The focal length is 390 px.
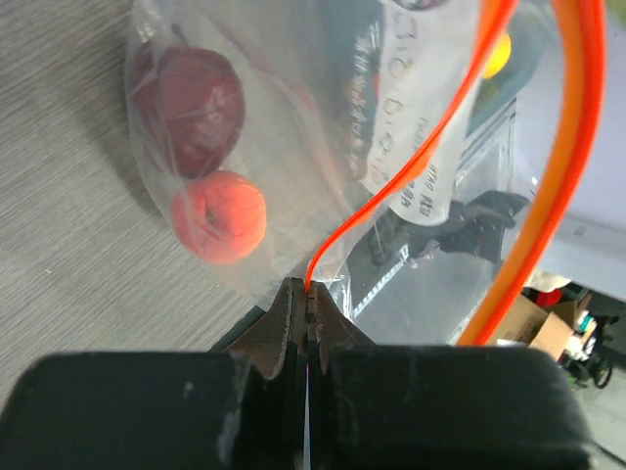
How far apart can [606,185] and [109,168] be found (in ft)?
2.52

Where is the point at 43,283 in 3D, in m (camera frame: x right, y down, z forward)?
(-0.191, 0.033, 0.268)

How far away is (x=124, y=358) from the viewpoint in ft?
0.11

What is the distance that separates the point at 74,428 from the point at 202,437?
10mm

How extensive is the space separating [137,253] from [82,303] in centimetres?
5.4

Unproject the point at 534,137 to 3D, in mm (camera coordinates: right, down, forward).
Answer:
(407, -184, 702)

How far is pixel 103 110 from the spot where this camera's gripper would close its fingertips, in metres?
0.20

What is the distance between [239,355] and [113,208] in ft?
0.94

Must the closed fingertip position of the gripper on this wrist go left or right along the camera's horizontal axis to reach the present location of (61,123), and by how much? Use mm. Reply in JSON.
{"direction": "left", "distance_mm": 158}

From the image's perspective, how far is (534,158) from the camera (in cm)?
72.7

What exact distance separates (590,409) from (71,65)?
4756mm

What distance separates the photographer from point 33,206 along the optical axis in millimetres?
248

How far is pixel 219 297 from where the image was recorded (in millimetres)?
382

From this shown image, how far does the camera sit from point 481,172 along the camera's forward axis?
0.69 meters

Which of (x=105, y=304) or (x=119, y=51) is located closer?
(x=119, y=51)

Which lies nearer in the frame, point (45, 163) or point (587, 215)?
point (45, 163)

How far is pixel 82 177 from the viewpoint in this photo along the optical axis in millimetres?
261

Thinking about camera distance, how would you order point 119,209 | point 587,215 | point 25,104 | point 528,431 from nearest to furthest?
point 528,431
point 25,104
point 119,209
point 587,215

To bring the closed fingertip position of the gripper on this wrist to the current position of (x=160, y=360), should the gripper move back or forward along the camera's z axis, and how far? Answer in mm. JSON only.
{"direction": "back", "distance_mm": 116}

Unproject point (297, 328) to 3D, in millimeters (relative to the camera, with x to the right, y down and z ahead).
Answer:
(-4, 22, 93)

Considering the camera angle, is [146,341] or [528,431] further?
[146,341]

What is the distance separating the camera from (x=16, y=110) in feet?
0.74

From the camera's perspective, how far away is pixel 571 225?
73.6 centimetres

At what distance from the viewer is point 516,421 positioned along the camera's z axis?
0.03 m

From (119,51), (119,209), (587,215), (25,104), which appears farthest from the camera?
(587,215)

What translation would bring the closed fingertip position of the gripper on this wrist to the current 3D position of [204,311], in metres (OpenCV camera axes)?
(-0.104, 0.055, 0.227)

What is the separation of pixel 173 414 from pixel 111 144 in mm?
280
